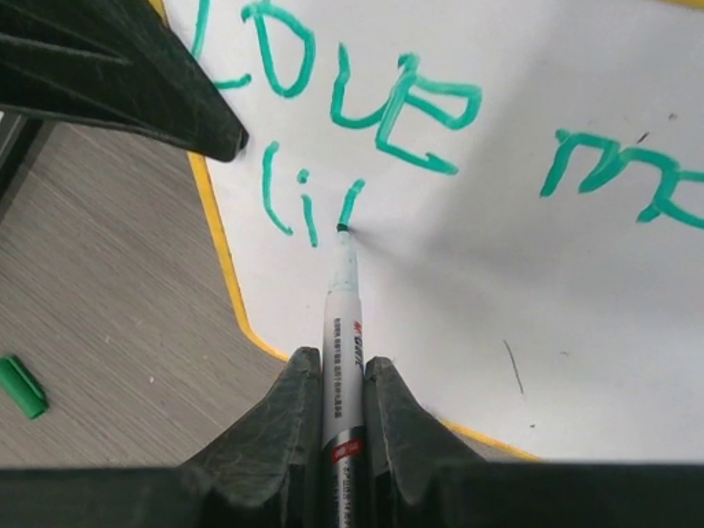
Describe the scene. A dark gripper holds a white pen with its tip against a white board that has yellow edging. Green letters and strokes are already written on the board. A small green cap lies on the grey, streaked surface beside it.
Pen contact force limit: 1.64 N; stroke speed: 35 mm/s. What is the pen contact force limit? 1.64 N
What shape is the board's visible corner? The board's corner is rounded.
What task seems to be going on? The gripper seems to be writing on a whiteboard.
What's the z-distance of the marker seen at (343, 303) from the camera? Approx. 15.0 cm.
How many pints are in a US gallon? There are 8 US pints in a US gallon.
